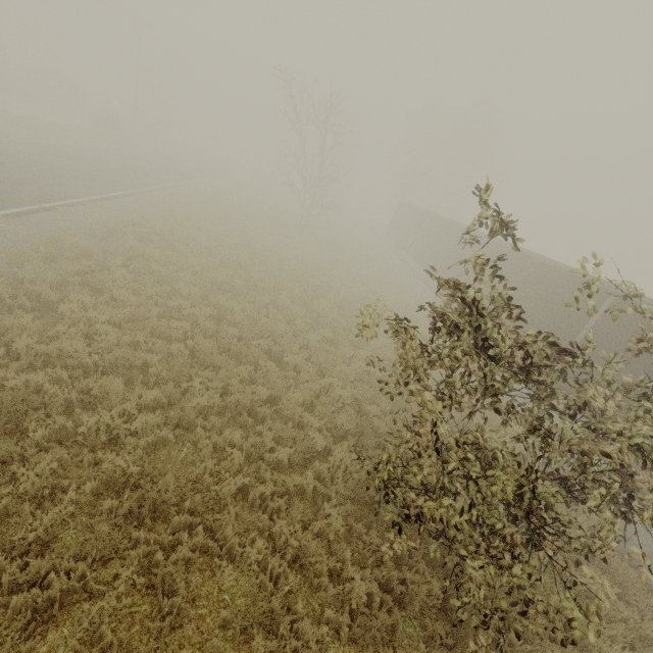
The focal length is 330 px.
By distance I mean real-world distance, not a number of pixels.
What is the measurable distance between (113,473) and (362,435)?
4.99 metres

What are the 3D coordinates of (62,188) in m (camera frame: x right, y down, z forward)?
(-11.92, -6.25, 14.75)

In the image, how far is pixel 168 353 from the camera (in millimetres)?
8148

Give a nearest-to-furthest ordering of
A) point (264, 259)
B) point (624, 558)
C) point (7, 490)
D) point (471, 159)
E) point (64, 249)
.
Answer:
point (7, 490)
point (624, 558)
point (64, 249)
point (264, 259)
point (471, 159)

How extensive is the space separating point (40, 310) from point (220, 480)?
20.6 feet

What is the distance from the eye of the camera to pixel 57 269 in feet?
31.0

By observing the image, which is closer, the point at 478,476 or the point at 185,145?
the point at 478,476

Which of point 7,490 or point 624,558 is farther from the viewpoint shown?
point 624,558

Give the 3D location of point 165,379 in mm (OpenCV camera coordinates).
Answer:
(-3532, 1155, 7176)

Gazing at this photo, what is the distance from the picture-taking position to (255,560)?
5.00 meters

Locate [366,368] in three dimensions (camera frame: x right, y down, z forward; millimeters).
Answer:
(1323, 1390, 10719)

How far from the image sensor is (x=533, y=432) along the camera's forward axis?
3.70m

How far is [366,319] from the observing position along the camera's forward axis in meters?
4.63

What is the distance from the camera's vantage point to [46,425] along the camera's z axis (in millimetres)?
5367

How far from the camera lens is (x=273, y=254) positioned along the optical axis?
17734mm

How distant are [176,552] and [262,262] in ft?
45.2

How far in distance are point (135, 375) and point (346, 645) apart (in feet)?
20.2

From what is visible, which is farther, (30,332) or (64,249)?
(64,249)

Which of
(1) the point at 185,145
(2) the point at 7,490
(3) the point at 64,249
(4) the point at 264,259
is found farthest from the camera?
(1) the point at 185,145

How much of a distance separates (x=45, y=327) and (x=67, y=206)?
908cm

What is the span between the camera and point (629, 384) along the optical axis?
14.9ft

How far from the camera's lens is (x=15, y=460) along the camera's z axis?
16.3ft
